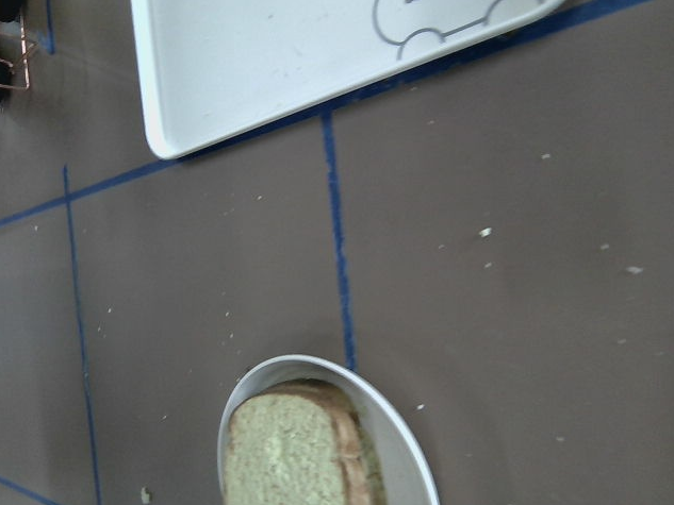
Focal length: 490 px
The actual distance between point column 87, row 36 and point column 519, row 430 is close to 58 cm.
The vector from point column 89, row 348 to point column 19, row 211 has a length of 25 cm.
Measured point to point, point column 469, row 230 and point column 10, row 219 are 69 cm apart.
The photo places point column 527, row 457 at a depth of 28 cm.
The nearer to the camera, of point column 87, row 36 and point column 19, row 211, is point column 87, row 36.
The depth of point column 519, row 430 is 28 cm.
